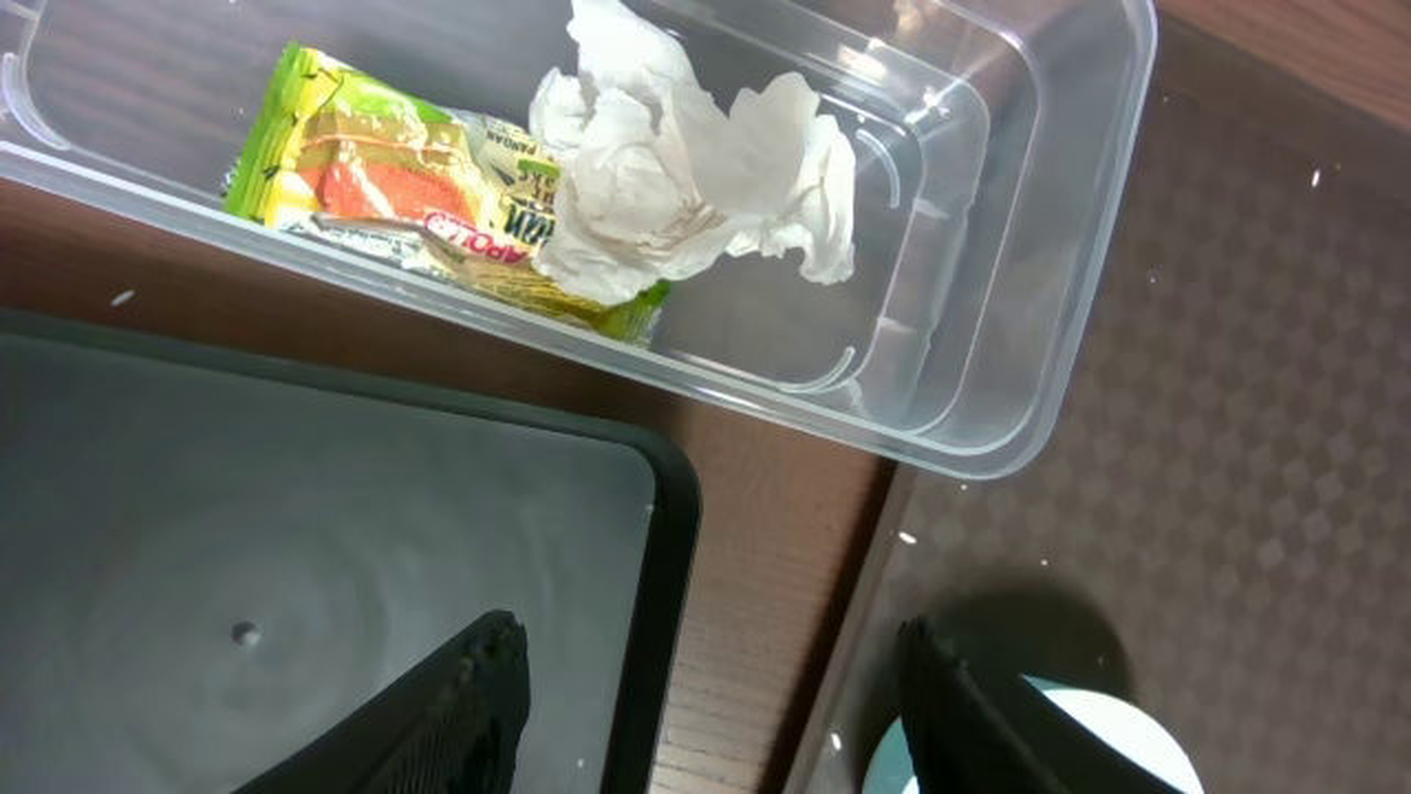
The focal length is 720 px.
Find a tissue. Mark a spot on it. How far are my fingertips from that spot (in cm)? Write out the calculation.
Where the fingertips would meet: pixel (703, 651), depth ~ 9.5 cm
Tissue: pixel (697, 184), depth ~ 19.4 cm
Ahead = object depth - fingertip depth = 19.4 - 9.5 = 9.9 cm
Right of the fingertips ~ -0.3 cm
Down from the fingertips ~ -9.2 cm
Straight-line distance = sqrt(ahead**2 + right**2 + down**2) = sqrt(9.9**2 + (-0.3)**2 + (-9.2)**2) = 13.5 cm
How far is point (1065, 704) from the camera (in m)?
0.246
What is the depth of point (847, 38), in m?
0.260
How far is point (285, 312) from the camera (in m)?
0.237
